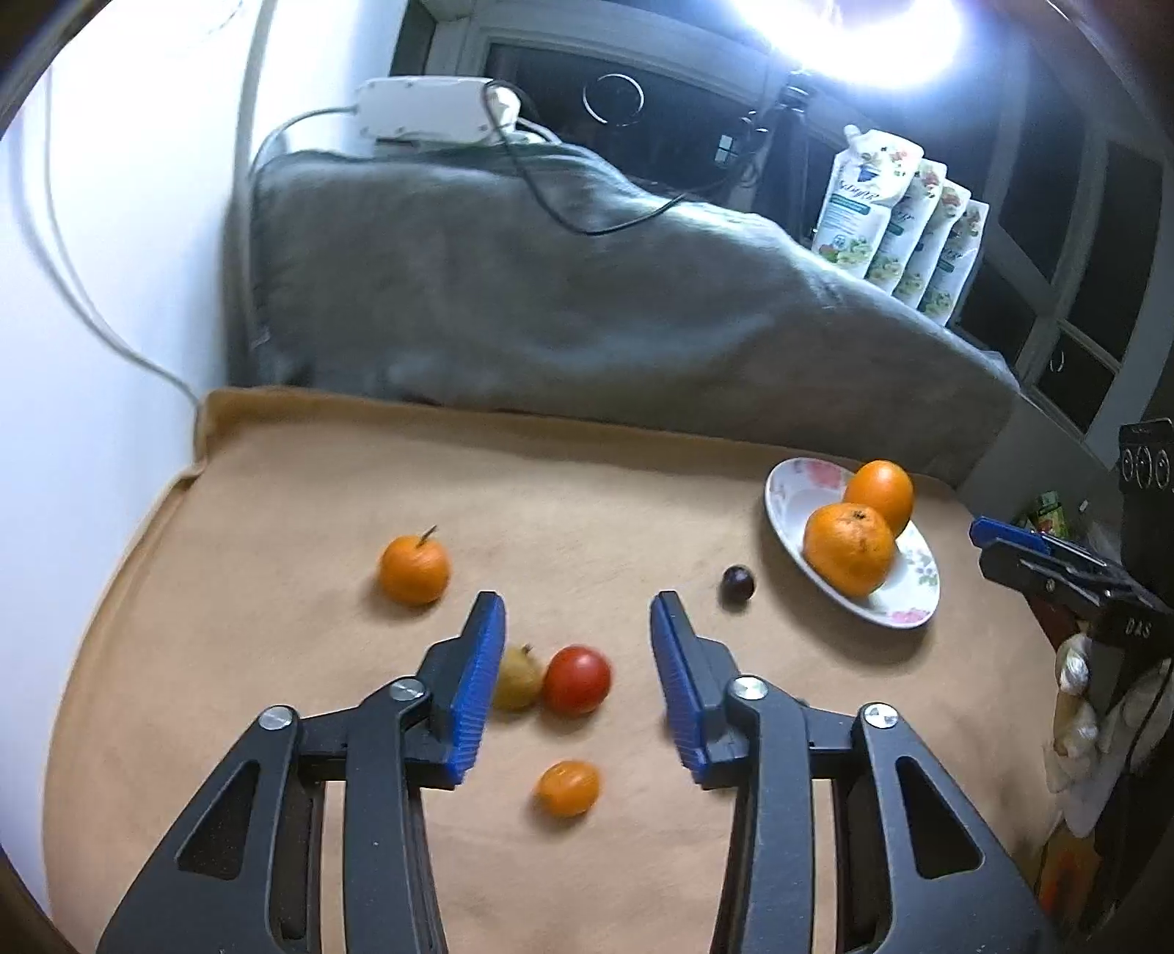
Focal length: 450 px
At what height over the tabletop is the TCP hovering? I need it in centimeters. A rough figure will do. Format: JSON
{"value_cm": 9}

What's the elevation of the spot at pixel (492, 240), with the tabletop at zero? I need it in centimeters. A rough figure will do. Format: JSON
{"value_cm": 14}

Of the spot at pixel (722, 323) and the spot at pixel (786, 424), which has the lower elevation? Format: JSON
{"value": "spot at pixel (786, 424)"}

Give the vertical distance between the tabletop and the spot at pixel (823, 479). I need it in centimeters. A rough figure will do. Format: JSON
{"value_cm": 2}

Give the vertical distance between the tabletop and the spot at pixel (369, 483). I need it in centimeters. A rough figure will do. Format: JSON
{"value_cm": 0}

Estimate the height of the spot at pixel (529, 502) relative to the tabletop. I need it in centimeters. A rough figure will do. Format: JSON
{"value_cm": 0}

